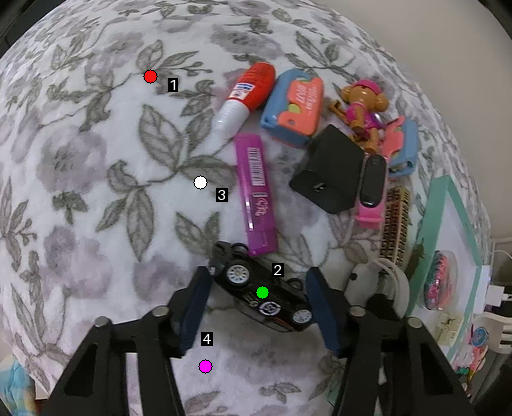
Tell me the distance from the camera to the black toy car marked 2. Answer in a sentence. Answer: From where the picture was taken, the black toy car marked 2 is about 0.098 m away.
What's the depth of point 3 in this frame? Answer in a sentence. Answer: In camera coordinates, point 3 has a depth of 0.130 m.
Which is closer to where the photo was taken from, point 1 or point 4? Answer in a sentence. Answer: Measured from the camera, the closer of point 1 and point 4 is point 4.
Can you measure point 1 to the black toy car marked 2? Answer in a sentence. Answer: The distance from point 1 to the black toy car marked 2 is 0.180 m.
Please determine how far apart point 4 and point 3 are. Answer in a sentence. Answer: The vector from point 4 to point 3 has a length of 0.124 m.
